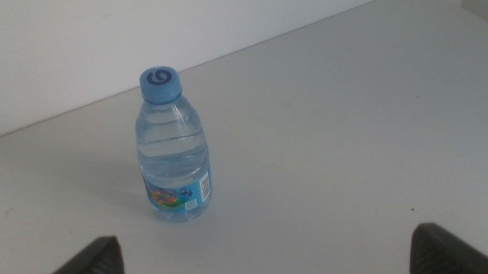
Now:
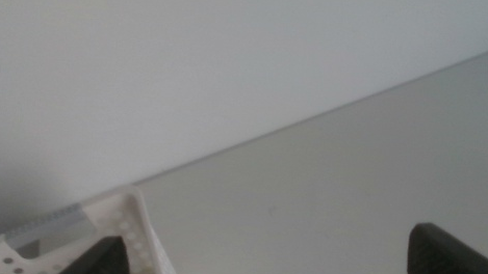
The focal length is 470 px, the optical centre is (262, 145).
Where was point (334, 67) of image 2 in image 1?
[73, 49]
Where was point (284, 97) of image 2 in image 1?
[16, 81]
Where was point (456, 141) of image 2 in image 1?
[205, 122]
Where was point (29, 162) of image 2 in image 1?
out of view
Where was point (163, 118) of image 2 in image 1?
out of view
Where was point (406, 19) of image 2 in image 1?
[146, 0]
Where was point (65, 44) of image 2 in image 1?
out of view
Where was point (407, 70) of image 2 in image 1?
[158, 55]
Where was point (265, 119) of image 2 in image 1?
out of view
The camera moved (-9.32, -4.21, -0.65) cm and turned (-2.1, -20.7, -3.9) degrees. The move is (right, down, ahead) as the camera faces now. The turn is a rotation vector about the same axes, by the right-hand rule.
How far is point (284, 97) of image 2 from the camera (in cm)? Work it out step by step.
Same point in image 1: (16, 81)
Lens distortion: small
With the camera's turn undone = (16, 81) rotated by (2.1, 20.7, 3.9) degrees = (209, 61)
Shift in x = 209 - 284 = -75 px
Pixels from centre = 209 - 262 = -53 px
Depth = (focal length * move right - pixels from centre * move ahead) / shift = (470 * (-9.32) - (-53) * (-0.65)) / (-75) = (-4380.4 - 34.45) / (-75) = -4414.85 / (-75) = 58.9 cm
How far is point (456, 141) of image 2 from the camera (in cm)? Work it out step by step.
Same point in image 1: (205, 122)
Lens distortion: small
With the camera's turn undone = (205, 122) rotated by (2.1, 20.7, 3.9) degrees = (380, 106)
Shift in x = 380 - 456 = -76 px
Pixels from centre = 380 - 262 = 118 px
Depth = (focal length * move right - pixels from centre * move ahead) / shift = (470 * (-9.32) - 118 * (-0.65)) / (-76) = (-4380.4 - (-76.7)) / (-76) = -4303.7 / (-76) = 56.6 cm
